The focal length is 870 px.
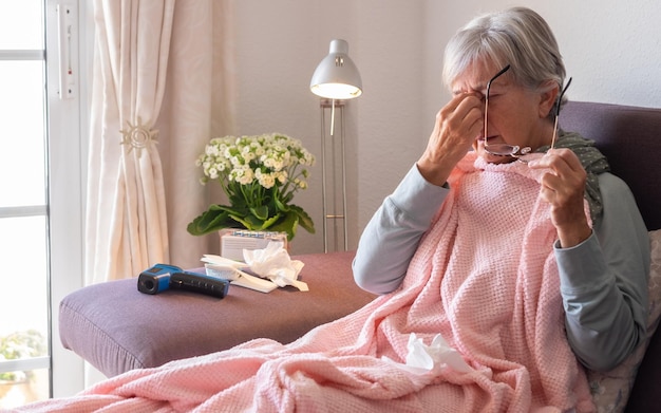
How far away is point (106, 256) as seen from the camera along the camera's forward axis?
2814 mm

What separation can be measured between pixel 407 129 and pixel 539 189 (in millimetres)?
1503

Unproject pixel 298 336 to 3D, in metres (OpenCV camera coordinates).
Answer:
(-0.07, 0.30, 1.98)

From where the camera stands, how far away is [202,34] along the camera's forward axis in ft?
9.31

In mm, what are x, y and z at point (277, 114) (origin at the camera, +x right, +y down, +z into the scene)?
(-196, -338, 3205)

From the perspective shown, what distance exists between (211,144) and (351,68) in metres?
0.54

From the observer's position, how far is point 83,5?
2920 millimetres

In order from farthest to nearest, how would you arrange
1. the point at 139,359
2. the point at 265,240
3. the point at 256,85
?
the point at 256,85 → the point at 265,240 → the point at 139,359

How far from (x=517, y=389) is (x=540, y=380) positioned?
0.25 feet

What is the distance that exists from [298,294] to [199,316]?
293 mm

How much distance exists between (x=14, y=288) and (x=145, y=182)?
25.0 inches

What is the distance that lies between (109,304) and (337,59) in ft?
3.26

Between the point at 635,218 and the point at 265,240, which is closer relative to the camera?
the point at 635,218

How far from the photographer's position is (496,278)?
1574 mm

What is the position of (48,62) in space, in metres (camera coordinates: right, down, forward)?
(-0.94, -0.48, 2.91)

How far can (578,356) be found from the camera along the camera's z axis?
1520 millimetres

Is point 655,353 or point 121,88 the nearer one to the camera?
point 655,353

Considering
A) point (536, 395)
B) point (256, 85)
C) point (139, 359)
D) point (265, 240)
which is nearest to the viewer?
point (536, 395)

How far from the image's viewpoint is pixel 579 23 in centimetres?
225

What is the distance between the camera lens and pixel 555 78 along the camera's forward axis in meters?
1.67

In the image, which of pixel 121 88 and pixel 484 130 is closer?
pixel 484 130

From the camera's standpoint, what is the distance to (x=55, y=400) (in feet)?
4.55

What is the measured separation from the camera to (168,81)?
2.91 metres
